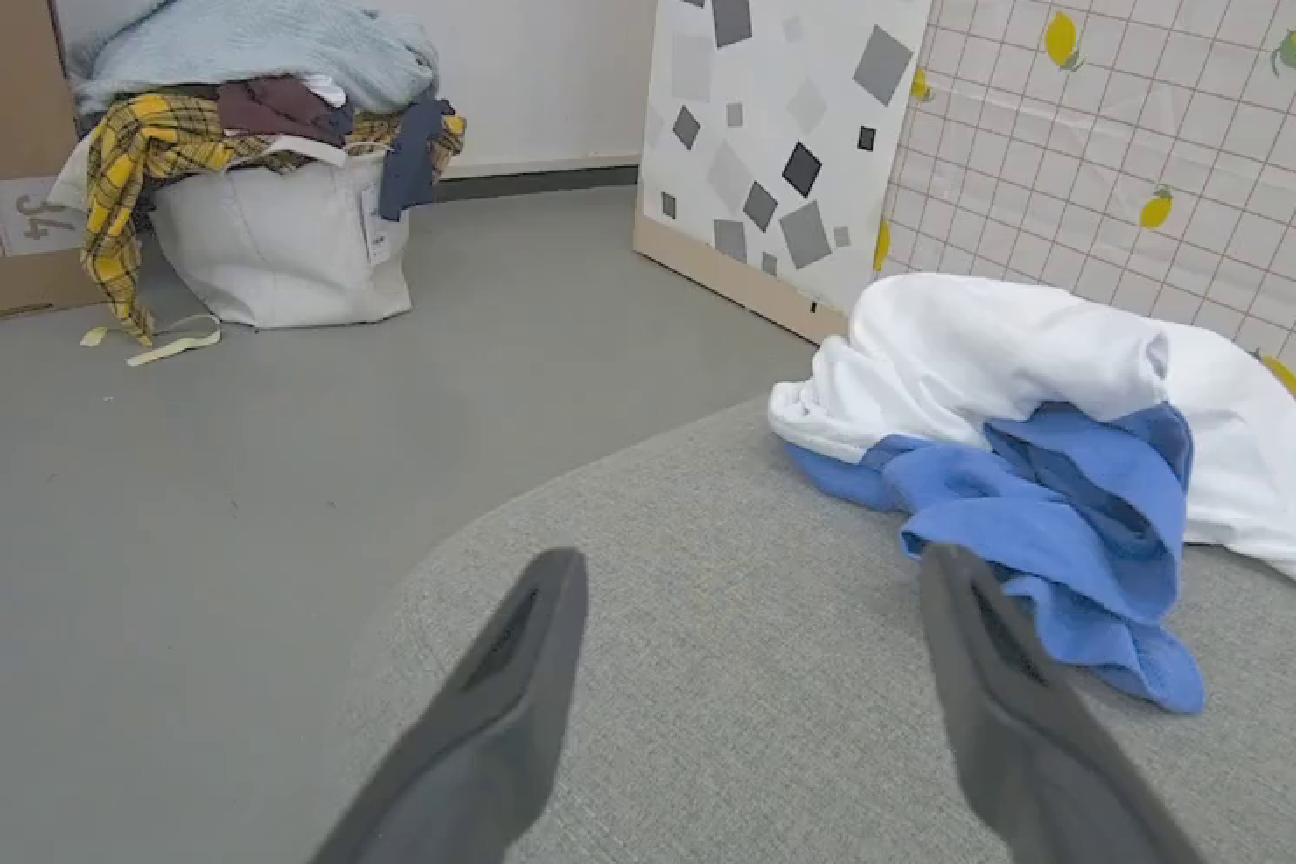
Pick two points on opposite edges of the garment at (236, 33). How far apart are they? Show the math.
Real size: about 41.4 cm
Endpoints: (98, 34), (423, 32)
Size in pixels = sqrt((423 - 98)^2 + (34 - 32)^2) = 325 px
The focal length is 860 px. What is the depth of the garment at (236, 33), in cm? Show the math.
Depth = focal length * real size / size in pixels = 860 * 41.4 / 325 = 109.6 cm
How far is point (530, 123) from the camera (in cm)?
179.7
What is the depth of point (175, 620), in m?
0.757
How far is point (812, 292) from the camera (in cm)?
136.4
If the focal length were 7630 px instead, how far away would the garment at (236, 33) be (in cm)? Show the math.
Depth = focal length * real size / size in pixels = 7630 * 41.4 / 325 = 971.9 cm
